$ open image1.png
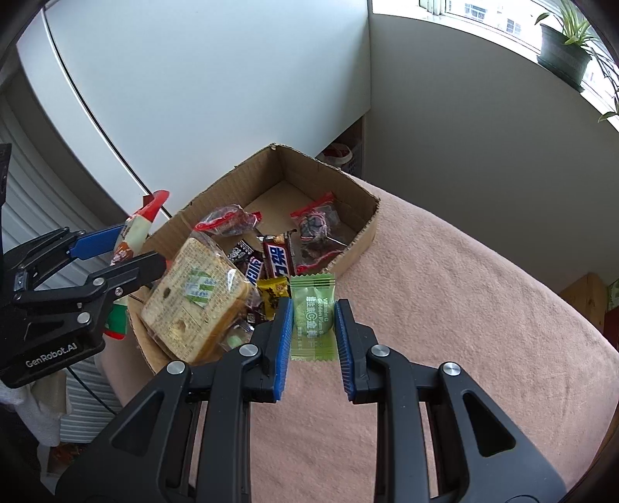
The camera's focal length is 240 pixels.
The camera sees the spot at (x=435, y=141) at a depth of 562 mm.
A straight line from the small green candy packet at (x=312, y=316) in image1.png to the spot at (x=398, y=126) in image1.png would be 675 mm long.
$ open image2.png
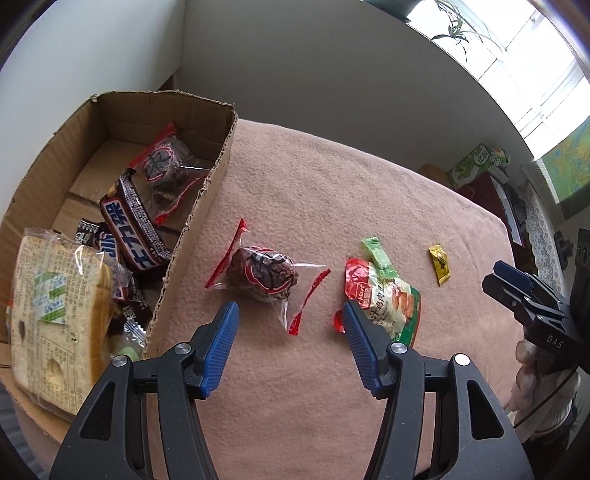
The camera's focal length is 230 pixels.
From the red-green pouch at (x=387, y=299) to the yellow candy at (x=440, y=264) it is 105 mm.
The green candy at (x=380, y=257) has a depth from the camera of 198 mm.
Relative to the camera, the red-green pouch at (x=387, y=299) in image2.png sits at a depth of 177 mm.
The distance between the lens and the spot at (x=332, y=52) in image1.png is 375 mm.
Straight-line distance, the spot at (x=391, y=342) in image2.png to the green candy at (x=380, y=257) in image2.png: 132 mm.
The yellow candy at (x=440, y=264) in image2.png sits 222 mm from the camera.
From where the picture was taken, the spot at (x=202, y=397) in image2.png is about 60 mm away.
